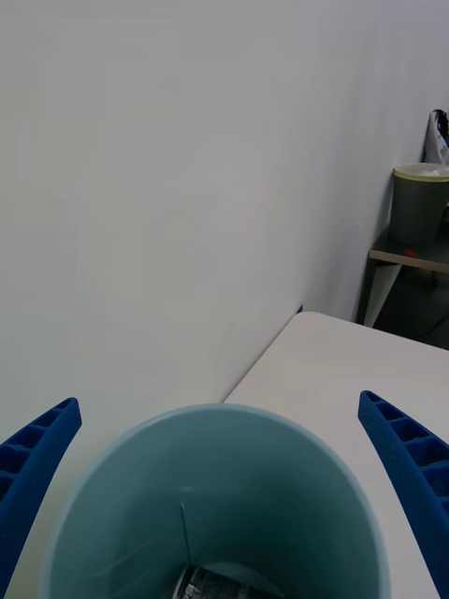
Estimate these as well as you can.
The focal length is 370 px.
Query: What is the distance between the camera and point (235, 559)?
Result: 34.3 cm
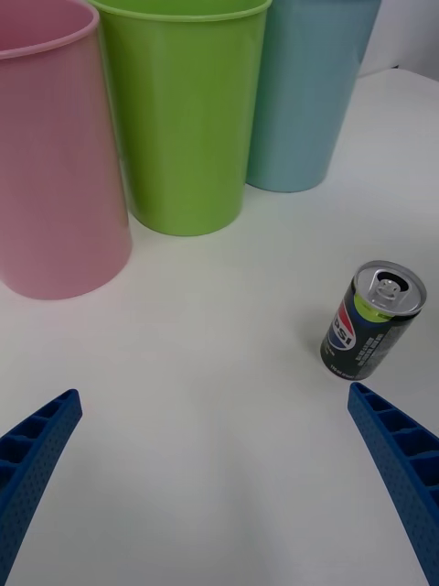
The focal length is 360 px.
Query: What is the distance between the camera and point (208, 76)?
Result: 30.3 cm
